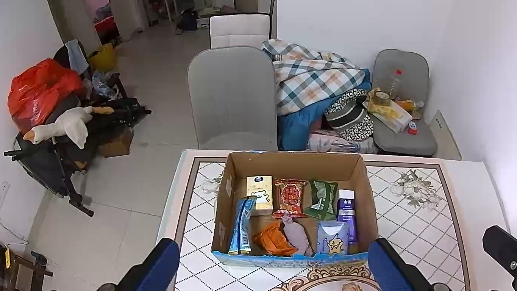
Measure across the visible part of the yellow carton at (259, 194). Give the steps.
Actual size ≈ 6.2 cm
Edges: (246, 195), (272, 194)
Size in the image = sqrt((272 - 246)^2 + (195 - 194)^2) = 26 px
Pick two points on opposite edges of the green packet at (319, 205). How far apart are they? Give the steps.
Actual size ≈ 9.7 cm
Edges: (319, 220), (321, 181)
Size in the image = sqrt((321 - 319)^2 + (220 - 181)^2) = 39 px
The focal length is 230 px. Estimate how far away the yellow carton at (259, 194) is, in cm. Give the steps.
Depth = focal length * actual size / size in the image = 230 * 6.2 / 26 = 54.8 cm
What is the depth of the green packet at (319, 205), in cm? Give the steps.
Depth = focal length * actual size / size in the image = 230 * 9.7 / 39 = 57.2 cm
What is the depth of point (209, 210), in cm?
58.4
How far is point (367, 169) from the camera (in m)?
0.646
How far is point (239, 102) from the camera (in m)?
0.978
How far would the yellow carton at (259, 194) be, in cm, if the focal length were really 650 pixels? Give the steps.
Depth = focal length * actual size / size in the image = 650 * 6.2 / 26 = 155.0 cm
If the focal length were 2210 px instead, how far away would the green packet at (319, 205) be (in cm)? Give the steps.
Depth = focal length * actual size / size in the image = 2210 * 9.7 / 39 = 549.7 cm
